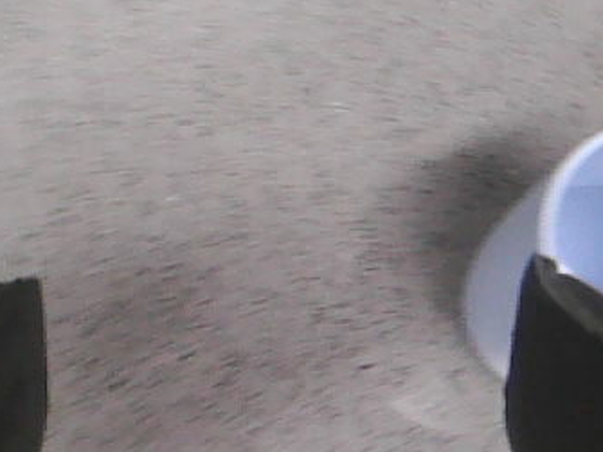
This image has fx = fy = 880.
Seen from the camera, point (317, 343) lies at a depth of 32.5 centimetres.
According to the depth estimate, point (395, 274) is 33.5 centimetres from the camera.
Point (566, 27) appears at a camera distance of 37.3 centimetres.
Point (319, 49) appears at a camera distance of 35.3 centimetres.
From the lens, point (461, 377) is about 33.0 centimetres away.
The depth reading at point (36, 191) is 32.1 centimetres.
